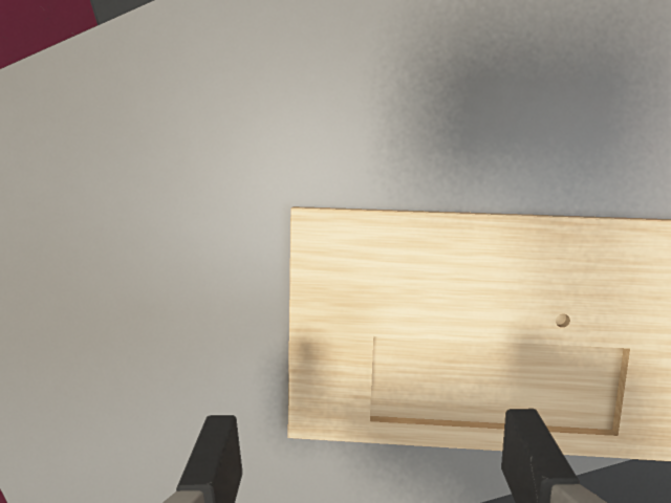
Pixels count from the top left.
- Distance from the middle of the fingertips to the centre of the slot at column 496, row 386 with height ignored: 0.068m
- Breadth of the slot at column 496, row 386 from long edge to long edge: 0.046m
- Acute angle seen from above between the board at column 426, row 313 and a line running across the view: 2 deg
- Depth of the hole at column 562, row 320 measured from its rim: 0.005m
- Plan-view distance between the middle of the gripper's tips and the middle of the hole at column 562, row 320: 0.094m
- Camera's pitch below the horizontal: 80 deg
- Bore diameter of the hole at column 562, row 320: 0.007m
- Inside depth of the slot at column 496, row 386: 0.006m
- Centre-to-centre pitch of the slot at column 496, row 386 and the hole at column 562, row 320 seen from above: 0.046m
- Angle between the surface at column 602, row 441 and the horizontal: 0 deg
